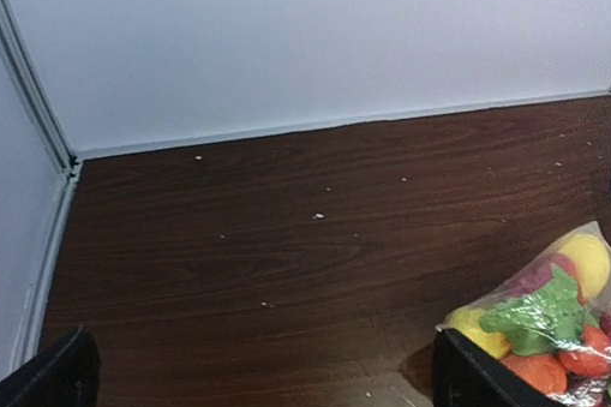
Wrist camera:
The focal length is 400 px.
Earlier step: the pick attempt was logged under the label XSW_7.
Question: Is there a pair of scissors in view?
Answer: No, there isn't.

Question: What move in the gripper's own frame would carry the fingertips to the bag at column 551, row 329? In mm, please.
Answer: The move is 225mm right, 141mm down and 98mm forward.

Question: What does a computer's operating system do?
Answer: It manages the computer's hardware and lets other programs run on it.

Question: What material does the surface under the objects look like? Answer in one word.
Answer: Wood

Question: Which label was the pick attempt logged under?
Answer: XSW_7

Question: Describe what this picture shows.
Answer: A clear plastic bag of colourful items, in yellow, green, red and orange, lies on a dark wood-grain surface with pale walls behind, and black gripper fingers show at the bottom edge.

